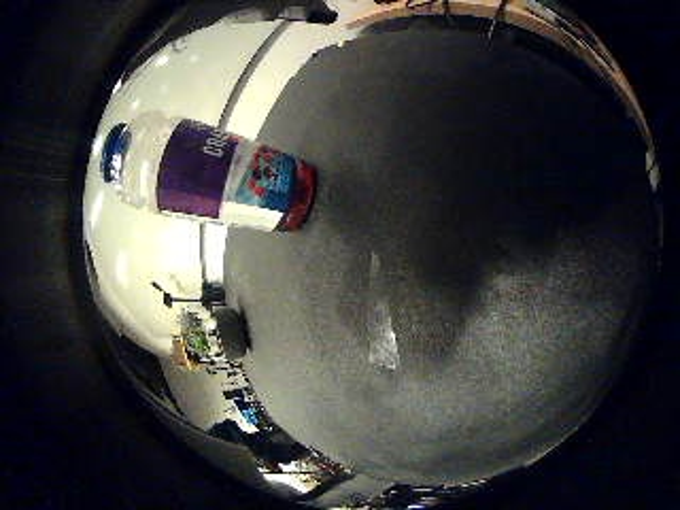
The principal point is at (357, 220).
1. Which of pixel (398, 349) or pixel (283, 334) is the shorter distance from the camera?
pixel (398, 349)
2. In the actual world, pixel (243, 309) is how far from pixel (455, 294), in inches?
16.8
3. What's the z-distance of pixel (423, 77) from the camera, in inches?
3.1
4. Guess how far pixel (455, 294) is from the lens. Report lengths in inches.
2.2
5. Which has the lower depth value, pixel (243, 309) or pixel (332, 317)?
pixel (332, 317)
